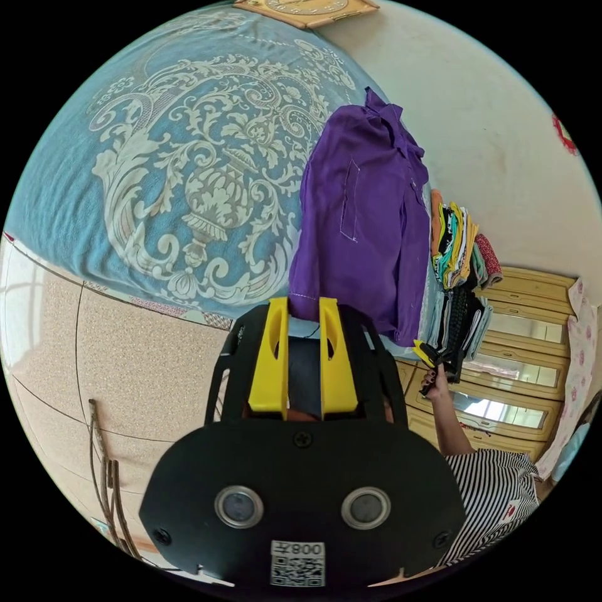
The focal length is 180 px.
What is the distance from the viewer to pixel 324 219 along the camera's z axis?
0.19 metres

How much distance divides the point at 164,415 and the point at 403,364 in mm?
1648

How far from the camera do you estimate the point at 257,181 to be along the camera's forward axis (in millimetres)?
145

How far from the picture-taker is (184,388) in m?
0.53

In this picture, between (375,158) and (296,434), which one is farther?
(375,158)

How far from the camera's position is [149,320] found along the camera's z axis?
0.44m

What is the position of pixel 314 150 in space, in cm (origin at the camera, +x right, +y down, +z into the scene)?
(1.7, -19.2, 17.7)

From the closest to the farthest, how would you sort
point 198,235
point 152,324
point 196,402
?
point 198,235
point 152,324
point 196,402

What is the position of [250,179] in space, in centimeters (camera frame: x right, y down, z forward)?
(-4.8, -11.5, 14.1)

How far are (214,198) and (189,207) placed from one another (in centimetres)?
2.3

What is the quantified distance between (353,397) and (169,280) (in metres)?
0.14

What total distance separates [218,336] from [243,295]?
53.9 cm

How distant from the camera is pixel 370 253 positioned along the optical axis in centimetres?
24.5

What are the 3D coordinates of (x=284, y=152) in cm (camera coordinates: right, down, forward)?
(-1.9, -17.0, 16.0)

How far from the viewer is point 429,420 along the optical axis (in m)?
1.01

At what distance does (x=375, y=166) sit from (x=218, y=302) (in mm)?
357

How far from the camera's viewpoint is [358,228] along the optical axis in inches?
9.04

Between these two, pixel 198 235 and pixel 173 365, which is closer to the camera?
pixel 198 235

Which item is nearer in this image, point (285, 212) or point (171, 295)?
point (171, 295)

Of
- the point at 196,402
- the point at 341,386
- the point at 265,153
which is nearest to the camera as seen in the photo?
the point at 341,386

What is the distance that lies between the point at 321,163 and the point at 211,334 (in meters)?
0.61

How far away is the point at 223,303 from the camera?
0.15 m

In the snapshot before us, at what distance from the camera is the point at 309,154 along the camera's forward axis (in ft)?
0.60
